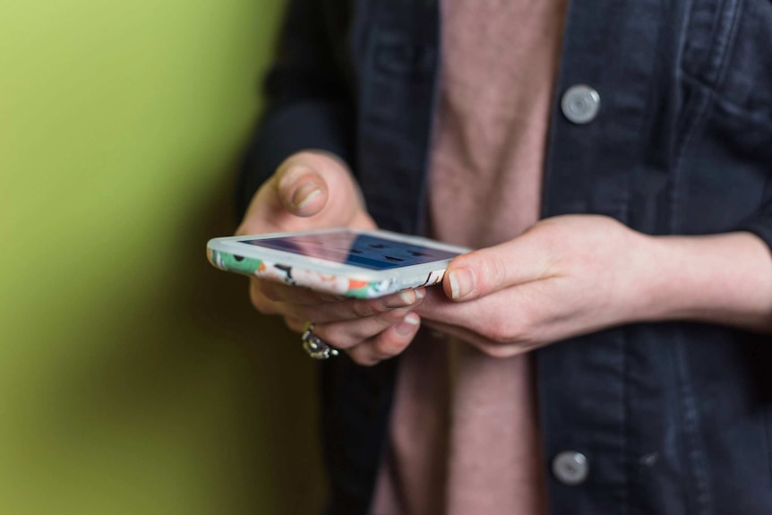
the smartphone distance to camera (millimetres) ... 496
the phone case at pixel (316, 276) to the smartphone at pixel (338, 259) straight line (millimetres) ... 36
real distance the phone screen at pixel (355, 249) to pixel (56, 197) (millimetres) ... 189
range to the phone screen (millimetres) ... 541
